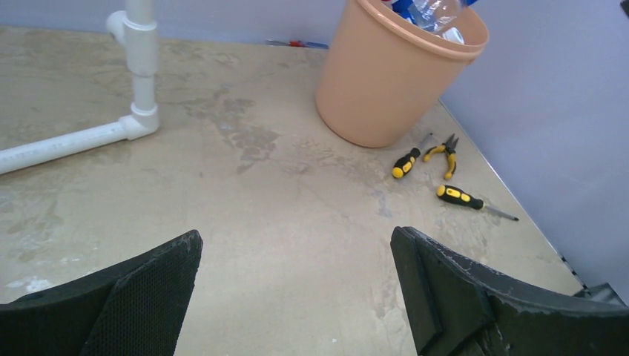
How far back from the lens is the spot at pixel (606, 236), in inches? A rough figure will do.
about 24 in
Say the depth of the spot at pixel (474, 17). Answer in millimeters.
about 532 mm
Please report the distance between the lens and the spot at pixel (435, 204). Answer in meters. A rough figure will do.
about 0.60 m
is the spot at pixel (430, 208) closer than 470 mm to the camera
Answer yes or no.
no
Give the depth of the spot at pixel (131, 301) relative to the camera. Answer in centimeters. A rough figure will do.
about 9 cm
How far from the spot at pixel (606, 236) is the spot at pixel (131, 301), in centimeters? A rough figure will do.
about 81 cm
